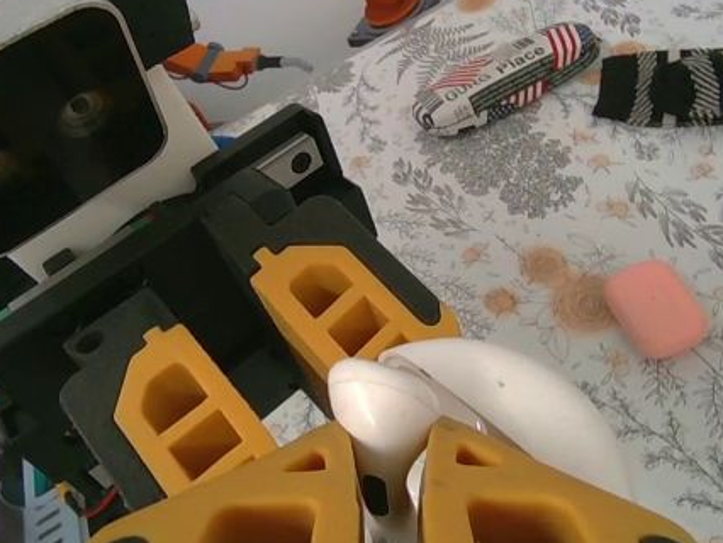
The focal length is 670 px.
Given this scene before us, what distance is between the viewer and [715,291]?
0.399 metres

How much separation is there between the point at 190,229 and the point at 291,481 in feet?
0.278

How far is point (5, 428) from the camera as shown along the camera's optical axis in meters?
0.157

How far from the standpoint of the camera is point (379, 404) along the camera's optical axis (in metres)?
0.089

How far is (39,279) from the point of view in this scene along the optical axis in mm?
156

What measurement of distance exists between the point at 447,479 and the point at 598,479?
0.030 meters

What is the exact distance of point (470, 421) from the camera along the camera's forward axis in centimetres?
9.9

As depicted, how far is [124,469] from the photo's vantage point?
12.1cm

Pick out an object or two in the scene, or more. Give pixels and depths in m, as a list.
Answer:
- pink rounded case (654, 307): 0.385 m
- case lid (540, 408): 0.098 m
- earbud (382, 408): 0.089 m

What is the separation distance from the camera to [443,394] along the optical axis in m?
0.100

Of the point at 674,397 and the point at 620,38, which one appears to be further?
the point at 620,38

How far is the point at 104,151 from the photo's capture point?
121 mm

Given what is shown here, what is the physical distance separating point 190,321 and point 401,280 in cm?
5.7

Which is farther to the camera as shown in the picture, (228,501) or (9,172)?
(9,172)

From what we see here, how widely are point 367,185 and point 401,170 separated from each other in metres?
0.031

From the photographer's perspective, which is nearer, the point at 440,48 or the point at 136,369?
the point at 136,369

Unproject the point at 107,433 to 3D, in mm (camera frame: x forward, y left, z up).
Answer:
(125, 46, -29)

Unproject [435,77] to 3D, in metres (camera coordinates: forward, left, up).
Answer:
(0.600, -0.068, 0.178)
